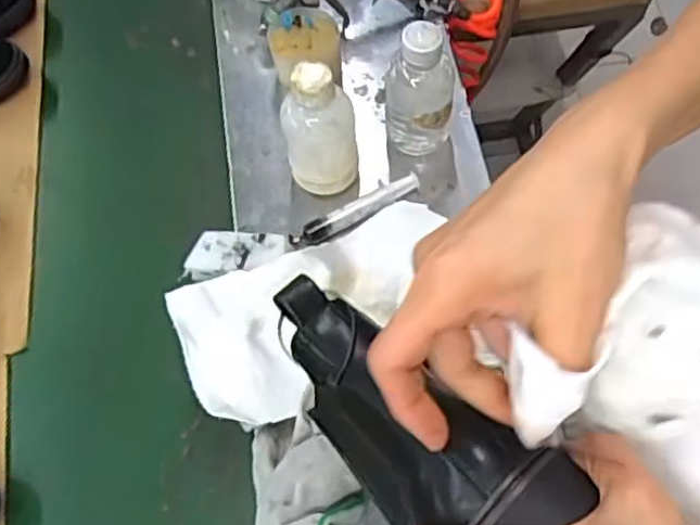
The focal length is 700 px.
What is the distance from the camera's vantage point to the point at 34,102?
0.738m

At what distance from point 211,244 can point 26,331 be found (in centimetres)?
18.1

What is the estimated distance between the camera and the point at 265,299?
0.546 meters

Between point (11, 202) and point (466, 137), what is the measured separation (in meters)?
0.417

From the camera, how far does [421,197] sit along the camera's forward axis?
61.7 cm

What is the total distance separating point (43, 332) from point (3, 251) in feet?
0.277

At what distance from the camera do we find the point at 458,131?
0.644 m

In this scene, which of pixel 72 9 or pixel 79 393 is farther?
pixel 72 9

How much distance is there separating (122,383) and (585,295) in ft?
1.545

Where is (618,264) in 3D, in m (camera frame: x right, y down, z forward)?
(0.098, 0.001, 0.242)

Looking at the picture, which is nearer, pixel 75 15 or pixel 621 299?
pixel 621 299

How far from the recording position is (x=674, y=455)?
0.885 feet

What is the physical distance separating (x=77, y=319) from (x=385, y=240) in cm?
27.5

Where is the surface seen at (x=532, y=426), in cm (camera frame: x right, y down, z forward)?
(6.7, 6.0, 25.0)

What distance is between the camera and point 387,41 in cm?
71.3

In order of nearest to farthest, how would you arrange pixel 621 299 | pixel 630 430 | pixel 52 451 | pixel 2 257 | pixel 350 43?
1. pixel 621 299
2. pixel 630 430
3. pixel 52 451
4. pixel 2 257
5. pixel 350 43

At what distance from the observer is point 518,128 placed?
60.27 inches

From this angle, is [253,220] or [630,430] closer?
[630,430]

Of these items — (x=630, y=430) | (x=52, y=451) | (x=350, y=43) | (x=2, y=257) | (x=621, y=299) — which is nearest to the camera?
(x=621, y=299)

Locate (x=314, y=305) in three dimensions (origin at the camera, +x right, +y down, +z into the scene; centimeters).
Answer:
(-1.5, 1.9, 32.5)

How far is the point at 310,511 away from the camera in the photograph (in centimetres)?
47.0

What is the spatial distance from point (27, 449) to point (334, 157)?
0.328 meters

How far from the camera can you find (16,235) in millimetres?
664
